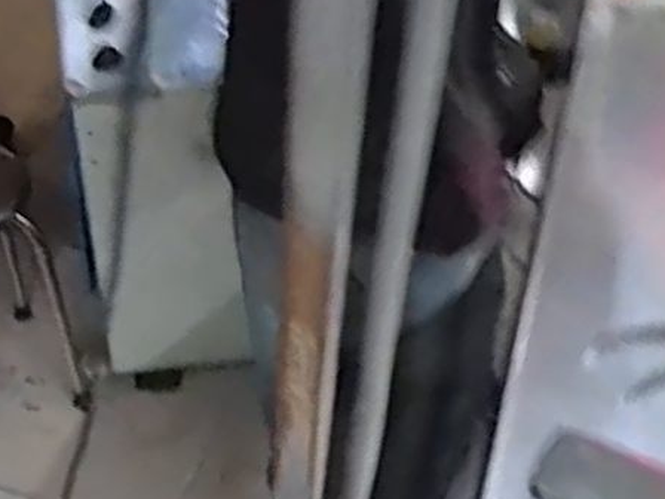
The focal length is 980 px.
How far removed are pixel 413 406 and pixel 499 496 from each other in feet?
1.50

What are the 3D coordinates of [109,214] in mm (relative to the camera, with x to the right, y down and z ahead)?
(-374, -58, 1600)

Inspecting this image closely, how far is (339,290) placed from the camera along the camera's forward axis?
1.776 ft

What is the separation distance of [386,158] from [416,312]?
0.66 m

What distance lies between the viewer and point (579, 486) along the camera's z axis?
2.627 feet

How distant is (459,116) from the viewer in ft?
3.11

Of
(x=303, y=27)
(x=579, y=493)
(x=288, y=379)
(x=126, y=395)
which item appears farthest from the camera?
(x=126, y=395)

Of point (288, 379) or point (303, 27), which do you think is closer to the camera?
point (303, 27)

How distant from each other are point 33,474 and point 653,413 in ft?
4.07

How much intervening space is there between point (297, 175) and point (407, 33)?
0.287 ft

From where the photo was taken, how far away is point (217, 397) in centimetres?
192.8

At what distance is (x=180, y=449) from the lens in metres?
1.92

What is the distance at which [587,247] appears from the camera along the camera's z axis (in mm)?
1057

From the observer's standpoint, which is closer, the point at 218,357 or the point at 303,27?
the point at 303,27

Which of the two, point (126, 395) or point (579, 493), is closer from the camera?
point (579, 493)

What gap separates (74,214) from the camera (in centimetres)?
160.6

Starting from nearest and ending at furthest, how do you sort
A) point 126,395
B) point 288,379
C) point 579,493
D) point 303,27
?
1. point 303,27
2. point 288,379
3. point 579,493
4. point 126,395

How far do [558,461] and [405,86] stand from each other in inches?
17.95

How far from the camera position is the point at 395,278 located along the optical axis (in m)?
0.53

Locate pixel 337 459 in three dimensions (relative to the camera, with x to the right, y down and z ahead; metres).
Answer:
(0.002, 0.138, 0.640)

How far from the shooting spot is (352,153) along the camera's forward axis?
487 millimetres

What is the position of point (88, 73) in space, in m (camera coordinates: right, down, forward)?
(-0.354, -0.253, 1.385)

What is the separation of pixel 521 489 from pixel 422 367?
416mm
